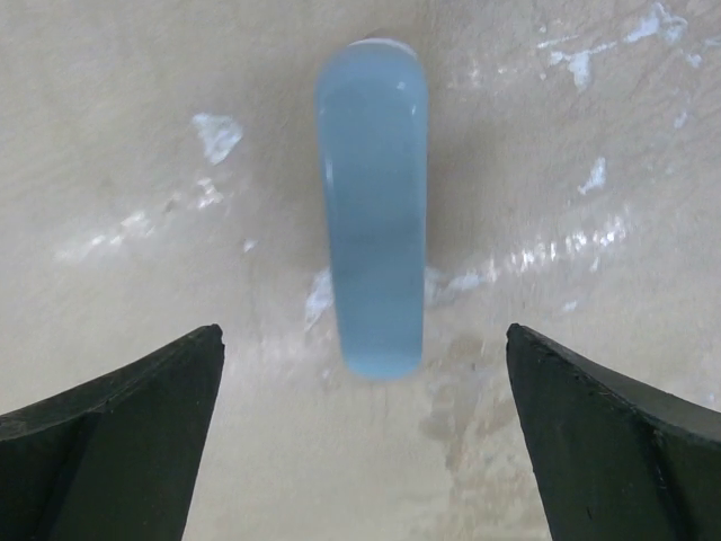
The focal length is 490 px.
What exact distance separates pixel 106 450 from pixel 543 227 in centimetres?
15.5

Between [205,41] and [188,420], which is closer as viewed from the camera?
[188,420]

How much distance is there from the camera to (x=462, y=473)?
0.759ft

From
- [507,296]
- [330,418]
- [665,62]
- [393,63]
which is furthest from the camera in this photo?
[330,418]

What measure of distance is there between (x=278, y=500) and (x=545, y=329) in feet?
0.51

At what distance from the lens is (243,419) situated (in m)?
0.23

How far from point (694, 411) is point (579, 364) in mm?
27

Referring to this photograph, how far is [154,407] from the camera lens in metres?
0.10

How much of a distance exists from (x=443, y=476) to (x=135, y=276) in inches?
6.53

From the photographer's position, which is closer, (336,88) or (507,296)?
(336,88)

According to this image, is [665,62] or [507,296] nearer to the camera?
[665,62]

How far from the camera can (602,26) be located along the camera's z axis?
15.3cm

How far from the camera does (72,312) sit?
0.676ft

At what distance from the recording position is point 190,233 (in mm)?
189

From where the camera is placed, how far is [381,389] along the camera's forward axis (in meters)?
0.21

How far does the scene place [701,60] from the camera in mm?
155

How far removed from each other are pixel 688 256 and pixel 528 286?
0.06 metres

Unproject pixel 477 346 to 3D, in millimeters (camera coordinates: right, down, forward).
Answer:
(49, 32, 202)

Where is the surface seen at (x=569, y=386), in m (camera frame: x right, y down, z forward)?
(0.044, 0.024, 0.101)

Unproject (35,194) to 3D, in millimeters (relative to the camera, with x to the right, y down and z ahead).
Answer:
(-123, -29, 186)

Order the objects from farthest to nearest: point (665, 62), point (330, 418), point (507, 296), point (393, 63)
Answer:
1. point (330, 418)
2. point (507, 296)
3. point (665, 62)
4. point (393, 63)

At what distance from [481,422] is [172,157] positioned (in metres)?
0.17

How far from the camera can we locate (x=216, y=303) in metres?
0.20
